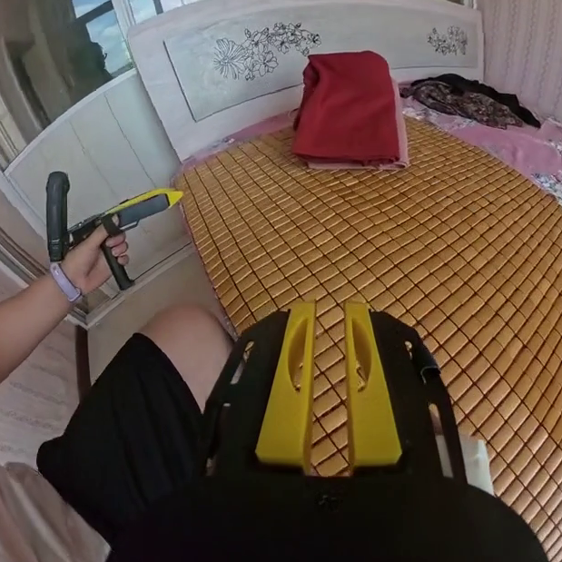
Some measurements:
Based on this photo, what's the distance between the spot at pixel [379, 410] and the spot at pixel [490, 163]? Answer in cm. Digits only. 79.5
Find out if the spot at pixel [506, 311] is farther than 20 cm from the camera Yep
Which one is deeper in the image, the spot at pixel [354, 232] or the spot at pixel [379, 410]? spot at pixel [354, 232]
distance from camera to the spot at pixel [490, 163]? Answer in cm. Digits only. 50.9
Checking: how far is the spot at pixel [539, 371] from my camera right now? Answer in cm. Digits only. 22.4
